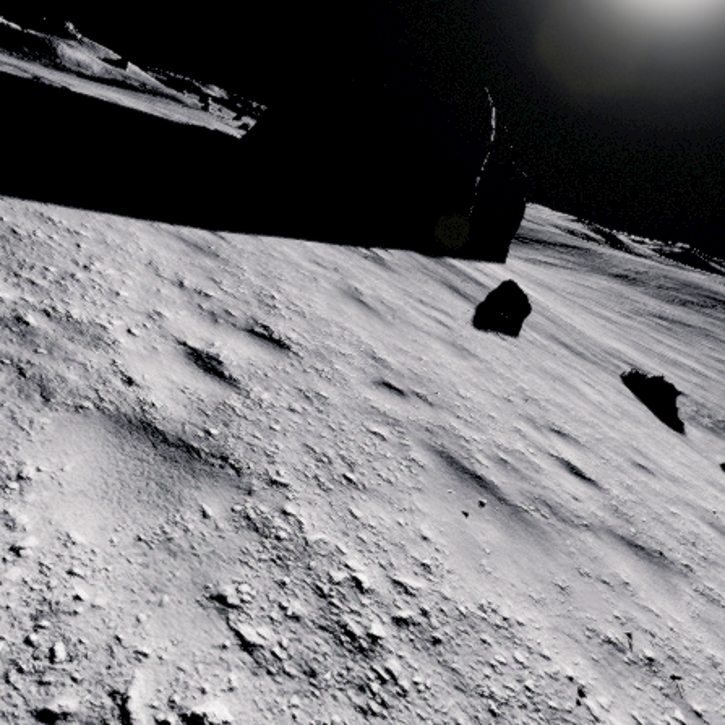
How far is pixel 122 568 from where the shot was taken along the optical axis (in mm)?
2310

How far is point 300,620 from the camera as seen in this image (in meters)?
2.50

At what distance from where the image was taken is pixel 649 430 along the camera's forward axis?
992 cm

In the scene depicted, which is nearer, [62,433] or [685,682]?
[62,433]

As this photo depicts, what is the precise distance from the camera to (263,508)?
9.95 ft

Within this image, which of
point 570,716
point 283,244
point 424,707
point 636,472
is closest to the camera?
point 424,707

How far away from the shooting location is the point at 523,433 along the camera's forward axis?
20.2 feet

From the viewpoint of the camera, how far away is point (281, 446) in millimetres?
3651

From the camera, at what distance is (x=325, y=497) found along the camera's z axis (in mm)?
3386

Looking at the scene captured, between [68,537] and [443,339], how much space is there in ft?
21.7

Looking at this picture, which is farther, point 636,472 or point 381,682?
point 636,472

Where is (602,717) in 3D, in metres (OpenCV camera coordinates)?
(1.26, 1.83, 2.83)

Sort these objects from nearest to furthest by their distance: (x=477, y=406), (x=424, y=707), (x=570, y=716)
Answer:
(x=424, y=707) < (x=570, y=716) < (x=477, y=406)

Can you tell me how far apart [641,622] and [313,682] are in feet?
8.95

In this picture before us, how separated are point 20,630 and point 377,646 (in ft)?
4.74

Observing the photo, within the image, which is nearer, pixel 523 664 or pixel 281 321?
pixel 523 664

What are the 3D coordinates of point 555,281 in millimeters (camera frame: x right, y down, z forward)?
(14869, -6305, 38440)

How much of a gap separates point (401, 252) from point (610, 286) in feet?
146

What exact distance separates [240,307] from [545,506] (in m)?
3.58

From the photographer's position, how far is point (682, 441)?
35.1 ft

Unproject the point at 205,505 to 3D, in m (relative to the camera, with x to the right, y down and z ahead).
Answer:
(-0.80, 0.72, 2.84)

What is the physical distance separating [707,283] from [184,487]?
82956mm

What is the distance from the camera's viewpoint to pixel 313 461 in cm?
368
